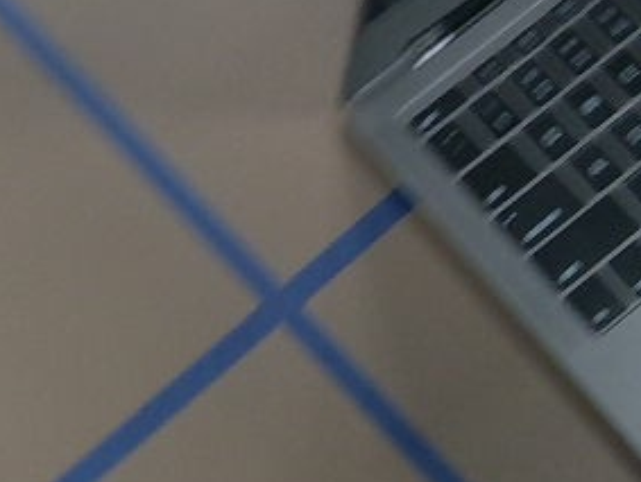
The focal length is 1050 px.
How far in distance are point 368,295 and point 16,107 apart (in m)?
0.15

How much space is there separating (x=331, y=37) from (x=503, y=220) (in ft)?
0.30

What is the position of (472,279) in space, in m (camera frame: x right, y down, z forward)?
(0.053, 0.014, 0.370)

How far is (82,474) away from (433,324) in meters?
0.13

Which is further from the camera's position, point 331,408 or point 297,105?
point 297,105

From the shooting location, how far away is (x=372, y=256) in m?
0.37

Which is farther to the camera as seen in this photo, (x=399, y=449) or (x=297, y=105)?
(x=297, y=105)

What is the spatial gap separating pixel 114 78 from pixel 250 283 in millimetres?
93

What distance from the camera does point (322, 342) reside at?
36.6 cm

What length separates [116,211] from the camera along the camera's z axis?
376 millimetres

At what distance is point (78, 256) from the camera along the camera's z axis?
0.37 metres

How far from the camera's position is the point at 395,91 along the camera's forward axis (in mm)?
384

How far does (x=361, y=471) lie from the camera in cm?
35.6

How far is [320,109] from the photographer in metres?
0.38

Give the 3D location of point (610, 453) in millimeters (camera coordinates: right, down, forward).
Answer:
(99, 73, 360)

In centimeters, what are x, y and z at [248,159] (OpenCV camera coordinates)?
(-2.6, -2.9, 38.1)

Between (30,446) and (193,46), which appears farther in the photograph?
(193,46)

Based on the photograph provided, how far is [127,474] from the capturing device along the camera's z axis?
355 mm

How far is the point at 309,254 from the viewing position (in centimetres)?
37.3

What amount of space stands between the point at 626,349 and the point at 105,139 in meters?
0.20

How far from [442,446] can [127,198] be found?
14.2 centimetres
